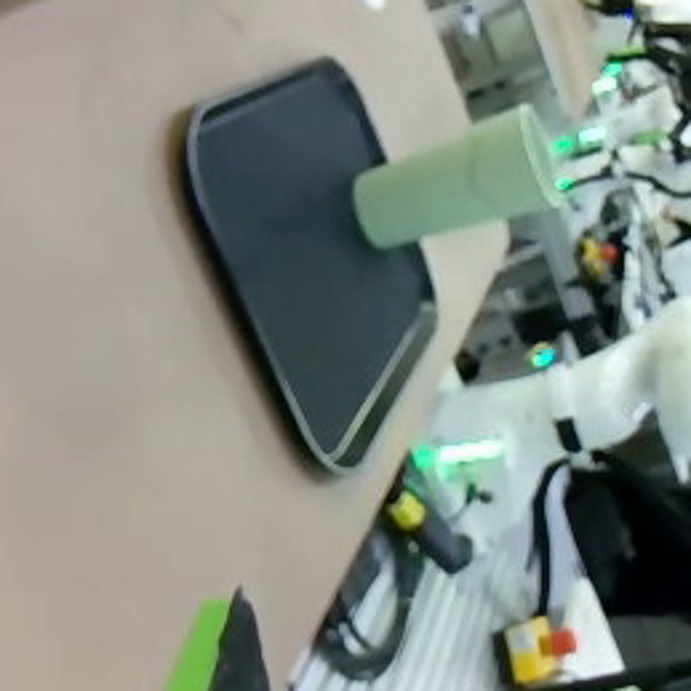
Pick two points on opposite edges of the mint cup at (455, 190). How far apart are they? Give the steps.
True size ≈ 6.9 cm
Edges: (443, 142), (464, 225)
Size in pixels = √((464 - 443)² + (225 - 142)²) = 86 px
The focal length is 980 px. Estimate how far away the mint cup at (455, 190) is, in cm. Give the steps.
Distance from the camera = focal length × true size / size in pixels = 980 × 6.9 / 86 = 78.6 cm
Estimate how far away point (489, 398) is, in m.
1.20
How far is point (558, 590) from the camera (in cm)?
136.3
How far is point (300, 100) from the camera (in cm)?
76.6
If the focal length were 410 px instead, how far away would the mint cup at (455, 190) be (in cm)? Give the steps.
Distance from the camera = focal length × true size / size in pixels = 410 × 6.9 / 86 = 32.9 cm
